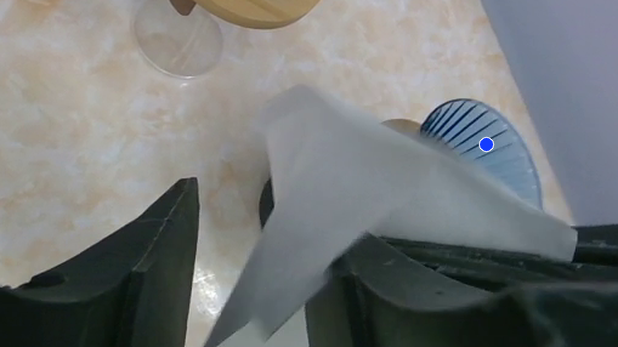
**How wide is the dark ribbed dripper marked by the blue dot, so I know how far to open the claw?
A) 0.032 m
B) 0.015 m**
A) 0.032 m

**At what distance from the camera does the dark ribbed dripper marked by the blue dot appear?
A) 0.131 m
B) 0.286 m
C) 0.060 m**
B) 0.286 m

